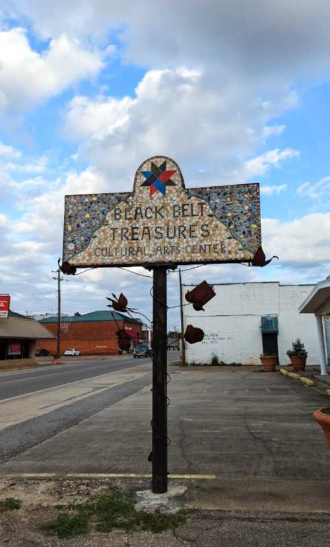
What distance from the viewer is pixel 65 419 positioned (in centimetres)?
983

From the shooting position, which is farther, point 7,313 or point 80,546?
point 7,313

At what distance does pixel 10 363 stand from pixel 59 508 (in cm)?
3744

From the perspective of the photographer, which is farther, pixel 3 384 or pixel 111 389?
pixel 3 384

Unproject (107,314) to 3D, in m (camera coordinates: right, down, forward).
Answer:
(-10.40, 7.39, 75.75)

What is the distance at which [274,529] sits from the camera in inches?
146

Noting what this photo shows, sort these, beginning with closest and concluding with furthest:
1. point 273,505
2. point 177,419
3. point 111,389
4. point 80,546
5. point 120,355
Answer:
point 80,546
point 273,505
point 177,419
point 111,389
point 120,355

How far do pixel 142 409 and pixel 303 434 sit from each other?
4537 millimetres

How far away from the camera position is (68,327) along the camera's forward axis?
74.2 m

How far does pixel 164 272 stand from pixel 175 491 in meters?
2.52

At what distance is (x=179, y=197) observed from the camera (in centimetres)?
525

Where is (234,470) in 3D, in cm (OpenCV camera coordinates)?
(94, 264, 560)

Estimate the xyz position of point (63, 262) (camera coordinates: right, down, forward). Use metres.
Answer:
(-1.30, -0.14, 5.29)

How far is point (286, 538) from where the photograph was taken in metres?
3.53

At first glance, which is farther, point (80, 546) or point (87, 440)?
point (87, 440)

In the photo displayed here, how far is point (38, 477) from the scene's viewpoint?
546 centimetres

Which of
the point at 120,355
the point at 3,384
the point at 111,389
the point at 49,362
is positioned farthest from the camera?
the point at 120,355

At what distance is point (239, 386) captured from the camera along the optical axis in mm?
15867

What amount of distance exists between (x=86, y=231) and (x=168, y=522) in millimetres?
3416

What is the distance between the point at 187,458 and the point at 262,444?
58.9 inches

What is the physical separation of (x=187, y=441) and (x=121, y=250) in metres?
3.88

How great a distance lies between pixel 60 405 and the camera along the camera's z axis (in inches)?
472

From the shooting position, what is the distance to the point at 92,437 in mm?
7750
